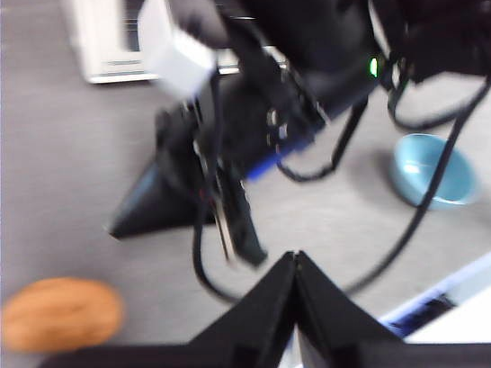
how far is the hand from the potato located at x=59, y=311 at the finger tips
(A) 44 mm
(B) 164 mm
(C) 315 mm
(D) 85 mm
Answer: C
